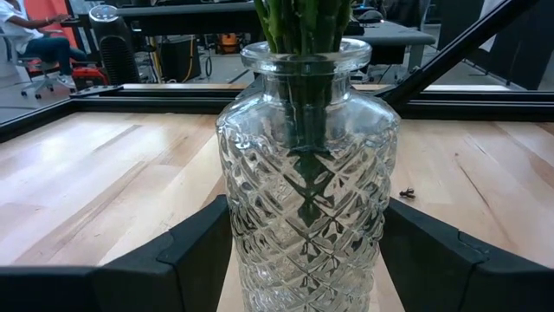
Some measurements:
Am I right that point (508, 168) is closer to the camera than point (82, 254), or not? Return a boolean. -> false
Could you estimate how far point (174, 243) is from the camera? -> 2.7 inches
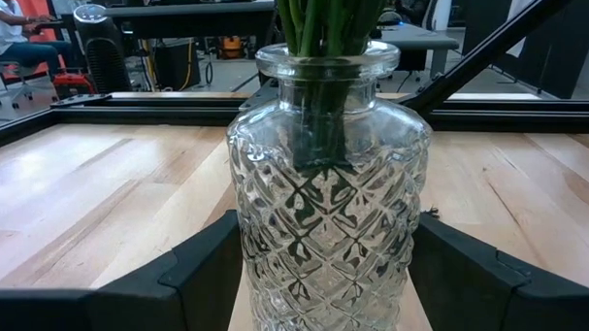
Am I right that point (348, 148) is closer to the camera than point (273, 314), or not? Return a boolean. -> true
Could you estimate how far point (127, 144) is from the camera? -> 14.9 inches
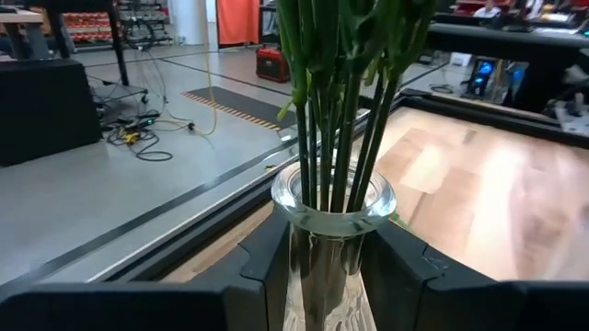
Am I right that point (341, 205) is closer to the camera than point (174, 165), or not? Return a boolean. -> true
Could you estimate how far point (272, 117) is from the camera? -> 97.5 inches
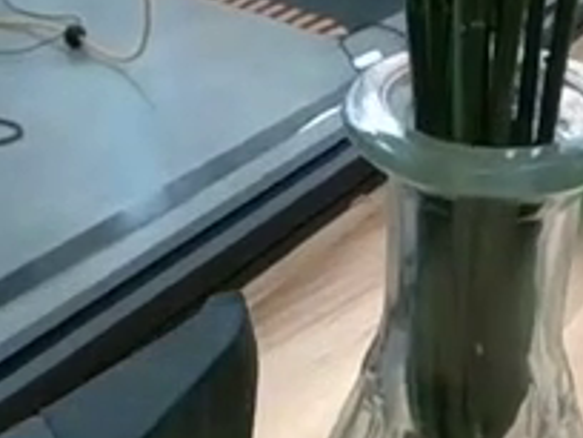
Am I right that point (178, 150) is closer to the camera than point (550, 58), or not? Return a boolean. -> false
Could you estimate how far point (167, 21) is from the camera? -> 106.2 inches
